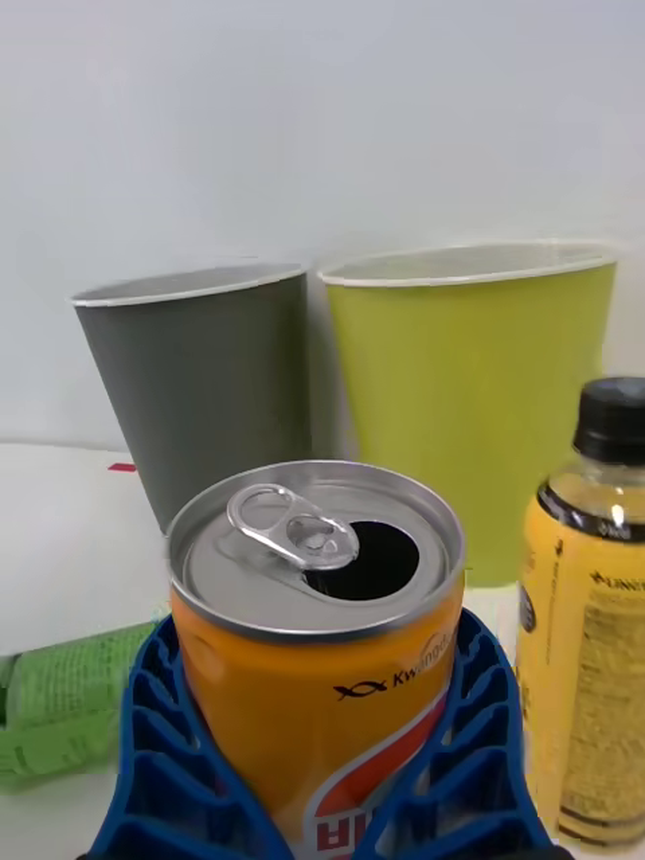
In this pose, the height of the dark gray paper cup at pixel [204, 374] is 23 cm.
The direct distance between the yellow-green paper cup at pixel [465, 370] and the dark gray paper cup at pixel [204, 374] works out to 19 cm.
